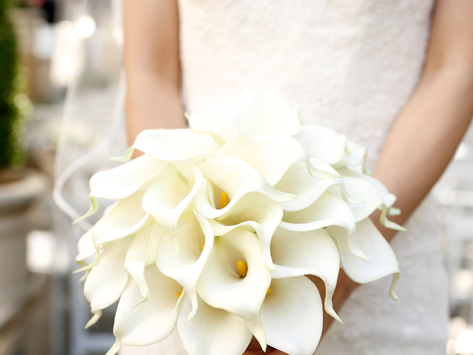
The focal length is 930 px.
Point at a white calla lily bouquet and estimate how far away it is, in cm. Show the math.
Pixel: (235, 239)
Edge pixels: (89, 324), (364, 160)
Size in pixels = √((364 - 89)² + (324 - 160)²) = 320 px
Real size ≈ 28.0 cm
Distance = focal length × real size / size in pixels = 930 × 28.0 / 320 = 81.4 cm
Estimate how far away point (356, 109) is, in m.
1.10
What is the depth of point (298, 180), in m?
0.83
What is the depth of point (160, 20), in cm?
110.6
